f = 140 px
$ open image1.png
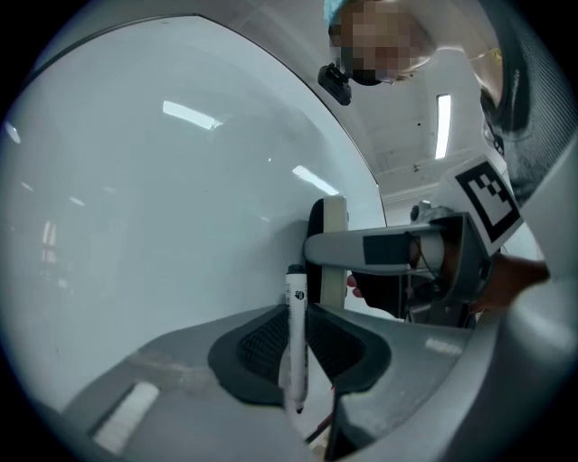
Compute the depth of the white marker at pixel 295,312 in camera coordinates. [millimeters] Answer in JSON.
{"estimate_mm": 101}
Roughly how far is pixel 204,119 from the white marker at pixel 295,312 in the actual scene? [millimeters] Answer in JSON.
{"estimate_mm": 184}
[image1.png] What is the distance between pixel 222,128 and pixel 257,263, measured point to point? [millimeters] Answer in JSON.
{"estimate_mm": 128}
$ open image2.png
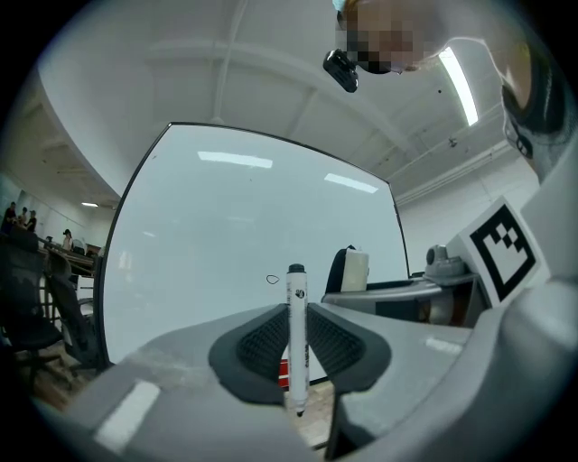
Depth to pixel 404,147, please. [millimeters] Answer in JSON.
{"estimate_mm": 2066}
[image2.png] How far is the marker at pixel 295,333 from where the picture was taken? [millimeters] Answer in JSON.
{"estimate_mm": 98}
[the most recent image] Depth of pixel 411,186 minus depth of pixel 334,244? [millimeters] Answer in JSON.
{"estimate_mm": 2056}
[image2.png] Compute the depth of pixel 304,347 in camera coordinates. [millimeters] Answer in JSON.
{"estimate_mm": 96}
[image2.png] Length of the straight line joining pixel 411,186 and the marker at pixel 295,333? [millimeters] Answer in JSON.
{"estimate_mm": 3955}
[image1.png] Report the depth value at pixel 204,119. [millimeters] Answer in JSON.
{"estimate_mm": 89}
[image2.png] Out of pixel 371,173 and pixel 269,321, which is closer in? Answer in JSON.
{"estimate": "pixel 269,321"}
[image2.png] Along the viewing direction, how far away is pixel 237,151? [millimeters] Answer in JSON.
{"estimate_mm": 436}
